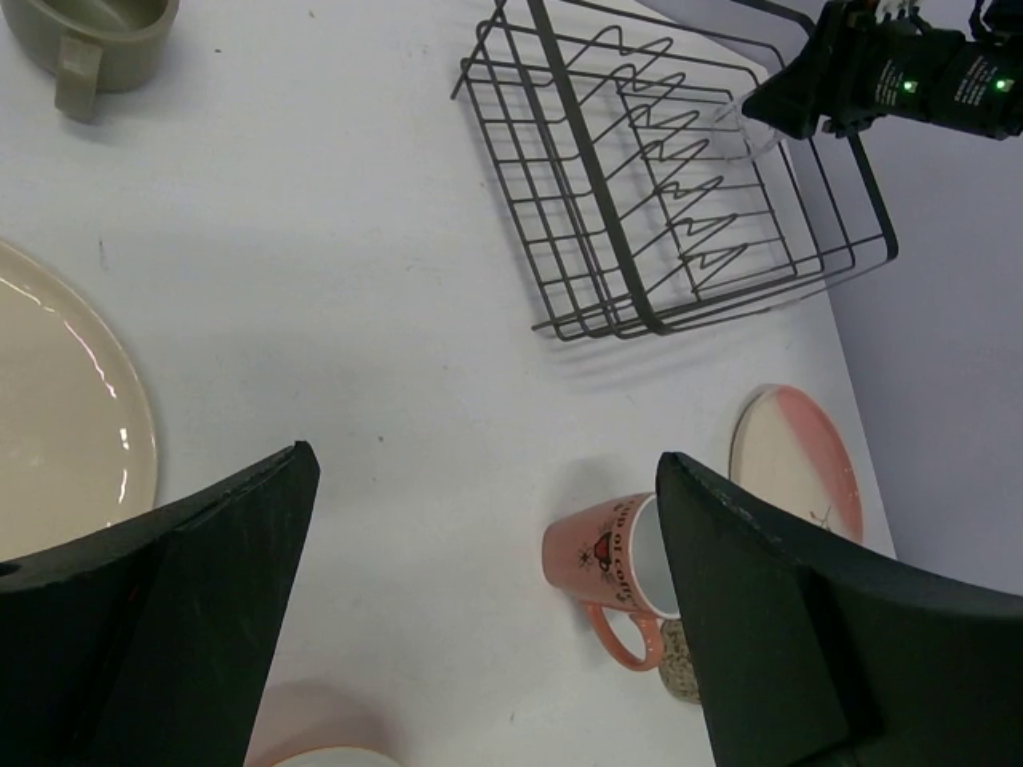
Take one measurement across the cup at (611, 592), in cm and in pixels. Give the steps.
Actual size ~ 9.6 cm
Opposite edges: (594, 508), (626, 667)
Size in pixels = sqrt((626 - 594)**2 + (667 - 508)**2) = 162 px
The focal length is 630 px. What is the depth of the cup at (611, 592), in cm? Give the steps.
Depth = focal length * actual size / size in pixels = 630 * 9.6 / 162 = 37.3 cm
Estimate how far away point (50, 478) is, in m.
0.253
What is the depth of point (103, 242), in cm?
29.0
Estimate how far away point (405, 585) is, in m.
0.342
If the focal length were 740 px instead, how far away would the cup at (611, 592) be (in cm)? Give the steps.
Depth = focal length * actual size / size in pixels = 740 * 9.6 / 162 = 43.9 cm
